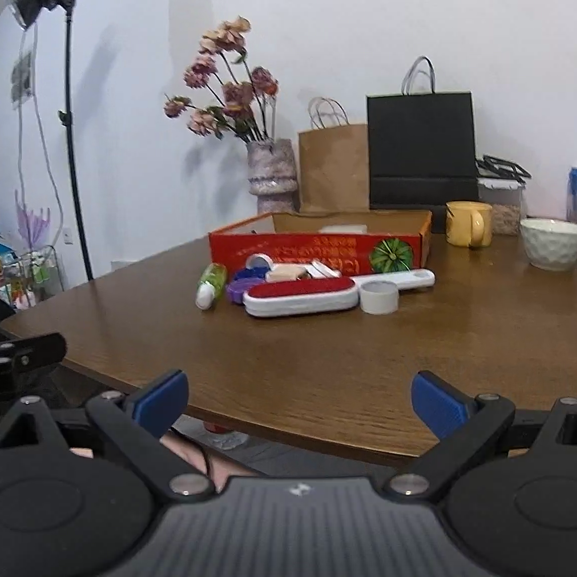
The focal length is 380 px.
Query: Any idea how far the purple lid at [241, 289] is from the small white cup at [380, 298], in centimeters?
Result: The distance separating the purple lid at [241, 289] and the small white cup at [380, 298] is roughly 17.2cm.
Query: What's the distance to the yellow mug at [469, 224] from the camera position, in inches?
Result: The yellow mug at [469, 224] lies at roughly 25.7in from the camera.
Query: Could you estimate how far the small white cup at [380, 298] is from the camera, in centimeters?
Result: The depth of the small white cup at [380, 298] is 40.5cm.
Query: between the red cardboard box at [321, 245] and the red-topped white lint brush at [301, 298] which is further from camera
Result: Of the two, the red cardboard box at [321, 245] and the red-topped white lint brush at [301, 298], the farther is the red cardboard box.
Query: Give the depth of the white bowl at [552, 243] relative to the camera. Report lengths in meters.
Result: Seen from the camera, the white bowl at [552, 243] lies at a depth of 0.473m.
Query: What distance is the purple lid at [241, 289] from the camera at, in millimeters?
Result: In this image, the depth of the purple lid at [241, 289] is roughly 465mm.
